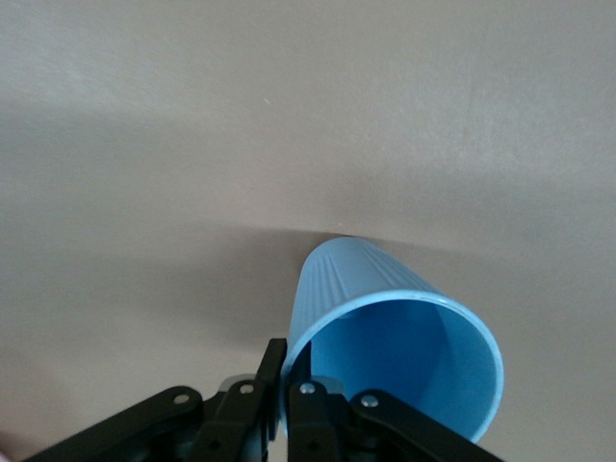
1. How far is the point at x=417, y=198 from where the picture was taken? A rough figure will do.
Roughly 22 centimetres
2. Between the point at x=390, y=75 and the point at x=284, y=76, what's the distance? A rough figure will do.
Roughly 6 centimetres
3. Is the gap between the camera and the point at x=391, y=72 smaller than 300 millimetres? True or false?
True
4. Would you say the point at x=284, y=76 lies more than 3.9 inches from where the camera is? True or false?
True
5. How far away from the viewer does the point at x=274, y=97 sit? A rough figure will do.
Roughly 20 centimetres
